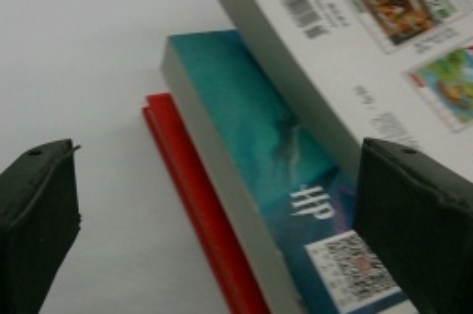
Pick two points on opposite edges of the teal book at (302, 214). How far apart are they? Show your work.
Physical span ~ 4.2 cm
Opposite edges: (247, 258), (346, 180)
Span in pixels = sqrt((346 - 247)**2 + (258 - 180)**2) = 126 px
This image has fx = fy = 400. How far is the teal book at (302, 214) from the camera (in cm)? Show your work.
Depth = focal length * physical span / span in pixels = 400 * 4.2 / 126 = 13.3 cm
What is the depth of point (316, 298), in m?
0.108
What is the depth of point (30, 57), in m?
0.205
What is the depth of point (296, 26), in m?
0.145
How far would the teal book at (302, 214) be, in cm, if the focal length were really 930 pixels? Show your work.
Depth = focal length * physical span / span in pixels = 930 * 4.2 / 126 = 31.0 cm
